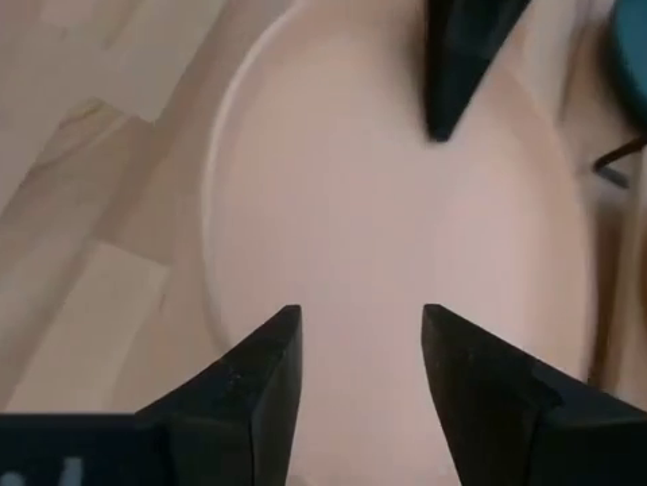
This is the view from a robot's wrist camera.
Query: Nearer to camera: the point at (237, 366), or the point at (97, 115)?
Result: The point at (237, 366)
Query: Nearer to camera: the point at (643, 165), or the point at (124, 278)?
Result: The point at (124, 278)
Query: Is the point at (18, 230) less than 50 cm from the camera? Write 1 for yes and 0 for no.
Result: 1
